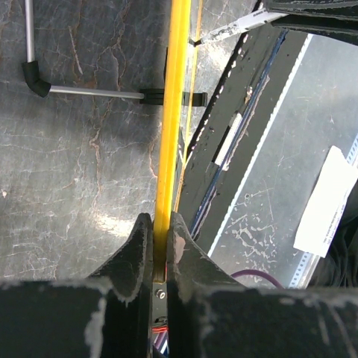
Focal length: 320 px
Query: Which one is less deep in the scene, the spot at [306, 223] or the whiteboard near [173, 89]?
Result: The whiteboard near [173, 89].
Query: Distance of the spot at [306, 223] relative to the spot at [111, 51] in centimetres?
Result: 53.0 cm.
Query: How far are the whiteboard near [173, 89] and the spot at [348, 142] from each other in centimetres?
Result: 69.2 cm.
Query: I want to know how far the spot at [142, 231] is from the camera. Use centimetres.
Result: 11.8 cm.
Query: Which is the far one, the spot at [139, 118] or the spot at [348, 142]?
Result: The spot at [348, 142].
